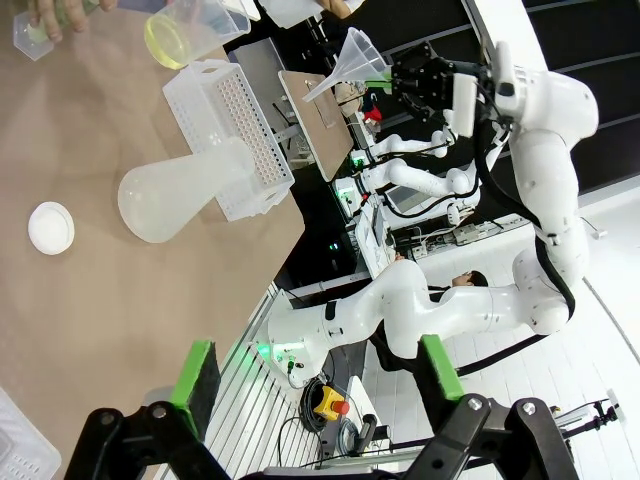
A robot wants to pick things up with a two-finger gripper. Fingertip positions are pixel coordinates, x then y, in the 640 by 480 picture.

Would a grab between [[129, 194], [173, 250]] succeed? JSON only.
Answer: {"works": false, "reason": "slips"}

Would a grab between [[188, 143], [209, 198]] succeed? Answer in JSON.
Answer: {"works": false, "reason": "misses"}

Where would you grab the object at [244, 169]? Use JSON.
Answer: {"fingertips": [[202, 132], [238, 197]]}

